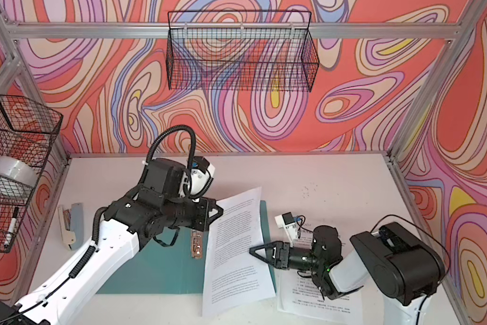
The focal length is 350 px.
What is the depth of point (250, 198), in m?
0.889
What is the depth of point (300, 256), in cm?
85.7
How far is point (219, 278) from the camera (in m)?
0.854
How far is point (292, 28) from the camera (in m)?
0.906
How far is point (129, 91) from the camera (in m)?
1.092
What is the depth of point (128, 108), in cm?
113.5
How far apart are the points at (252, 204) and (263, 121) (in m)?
0.405
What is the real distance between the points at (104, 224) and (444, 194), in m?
0.970
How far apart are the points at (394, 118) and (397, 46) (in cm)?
27.2
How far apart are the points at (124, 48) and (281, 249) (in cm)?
70.1
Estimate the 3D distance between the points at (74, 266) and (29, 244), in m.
0.688
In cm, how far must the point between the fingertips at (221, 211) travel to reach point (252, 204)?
14.2
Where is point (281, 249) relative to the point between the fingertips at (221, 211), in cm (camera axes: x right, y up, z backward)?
15.1, -9.9, -7.8
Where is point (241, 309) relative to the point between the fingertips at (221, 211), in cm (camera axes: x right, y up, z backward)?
5.5, -25.6, -10.0
